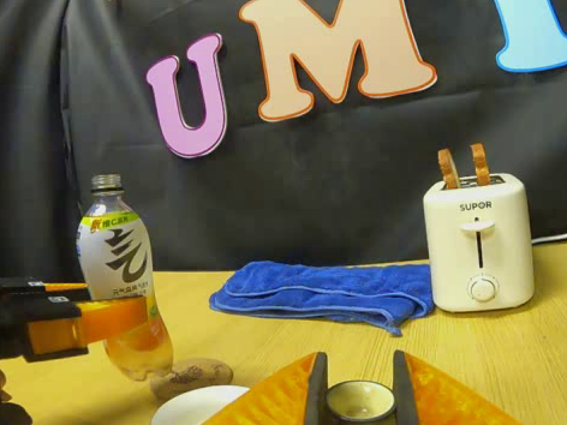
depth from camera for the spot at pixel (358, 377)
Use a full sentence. The camera sees the spot at pixel (358, 377) at a depth of 34.0 cm.
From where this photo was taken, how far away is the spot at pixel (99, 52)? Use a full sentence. The distance from the camera to the spot at pixel (99, 52) is 109.4 cm.
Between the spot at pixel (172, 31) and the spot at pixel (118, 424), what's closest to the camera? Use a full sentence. Checking the spot at pixel (172, 31) against the spot at pixel (118, 424), the one with less depth is the spot at pixel (118, 424).
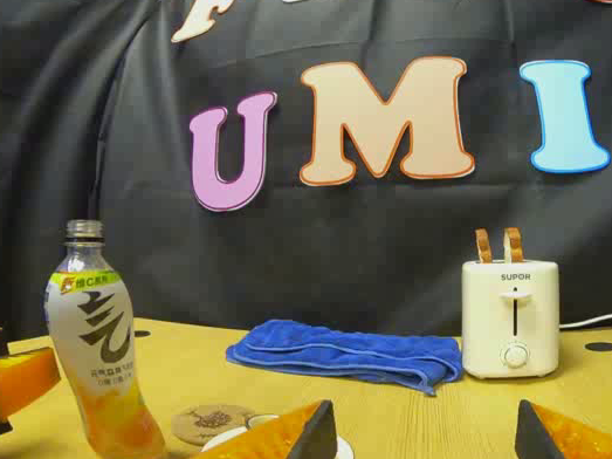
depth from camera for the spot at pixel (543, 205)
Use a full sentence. The camera sees the spot at pixel (543, 205) at a depth of 64.5 cm.
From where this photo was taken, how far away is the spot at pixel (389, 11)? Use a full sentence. The distance from the camera to the spot at pixel (389, 11) is 87.1 cm.
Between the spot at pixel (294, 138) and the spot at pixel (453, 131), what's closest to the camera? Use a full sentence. Checking the spot at pixel (294, 138) against the spot at pixel (453, 131), the one with less depth is the spot at pixel (453, 131).
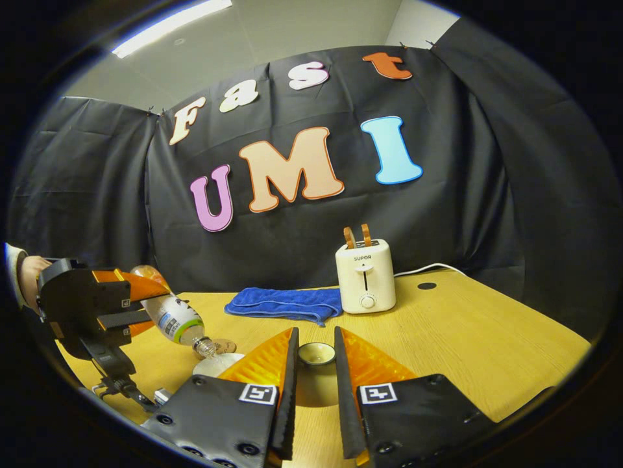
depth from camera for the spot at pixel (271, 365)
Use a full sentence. The camera sees the spot at pixel (271, 365) at a depth of 8.1 cm.
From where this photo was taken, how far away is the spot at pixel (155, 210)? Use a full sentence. The distance from the camera to the spot at pixel (155, 210) is 99.3 cm.
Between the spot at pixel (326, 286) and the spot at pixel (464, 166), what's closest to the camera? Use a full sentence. Checking the spot at pixel (326, 286) against the spot at pixel (464, 166), the one with less depth is the spot at pixel (464, 166).
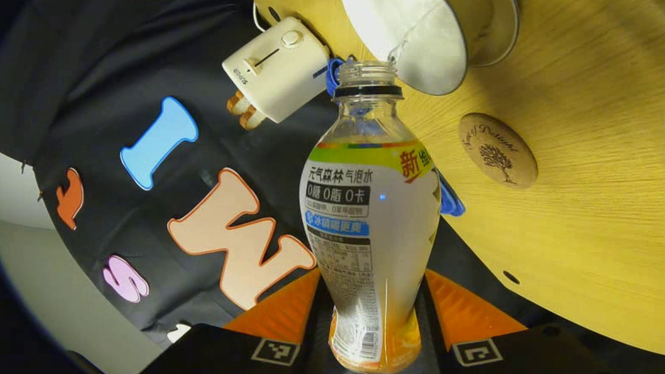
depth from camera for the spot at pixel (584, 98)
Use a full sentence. The camera sees the spot at pixel (584, 98) at a depth of 8.7 cm.
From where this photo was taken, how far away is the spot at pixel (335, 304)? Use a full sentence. The distance from the camera to the spot at pixel (335, 304) is 11.6 cm.
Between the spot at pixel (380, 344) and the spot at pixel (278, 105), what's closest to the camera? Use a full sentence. Checking the spot at pixel (380, 344) against the spot at pixel (278, 105), the one with less depth is the spot at pixel (380, 344).
